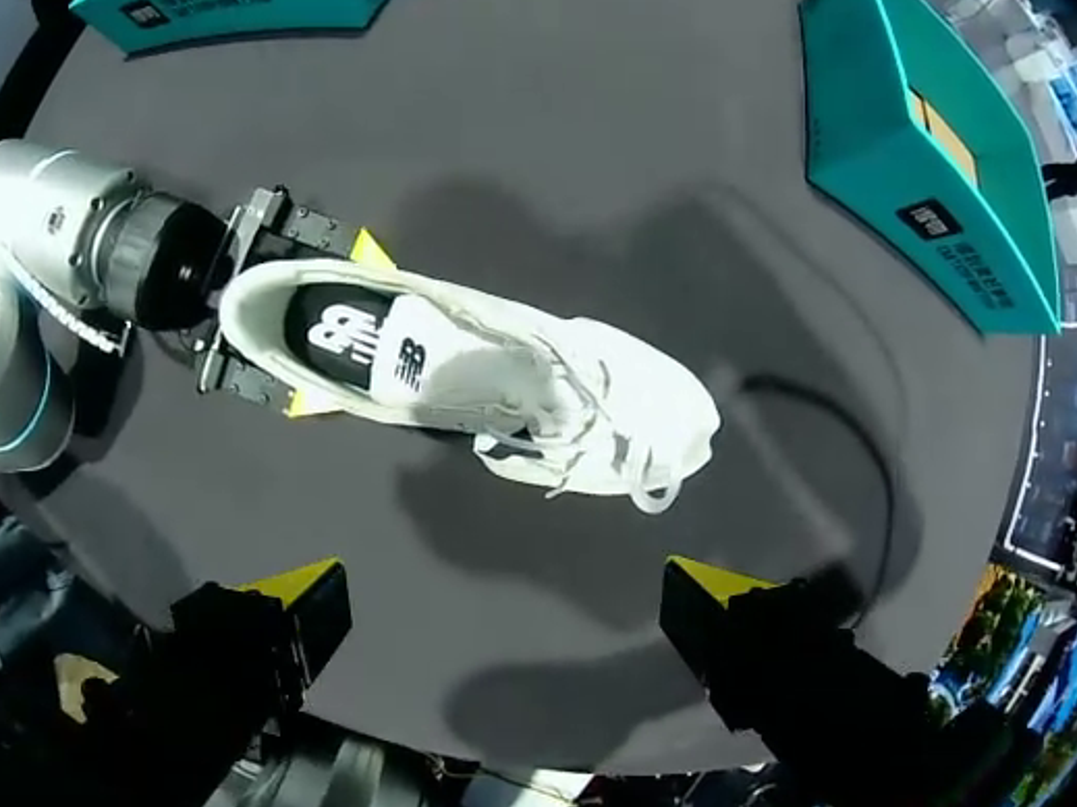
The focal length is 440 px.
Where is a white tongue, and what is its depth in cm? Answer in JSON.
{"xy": [428, 357], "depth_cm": 19.6}
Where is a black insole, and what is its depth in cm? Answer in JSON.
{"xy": [333, 320], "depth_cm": 24.9}
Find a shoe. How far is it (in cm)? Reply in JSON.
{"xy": [567, 403], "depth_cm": 21.7}
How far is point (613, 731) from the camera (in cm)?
32.8
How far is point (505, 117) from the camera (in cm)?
27.7
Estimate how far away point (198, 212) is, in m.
0.165
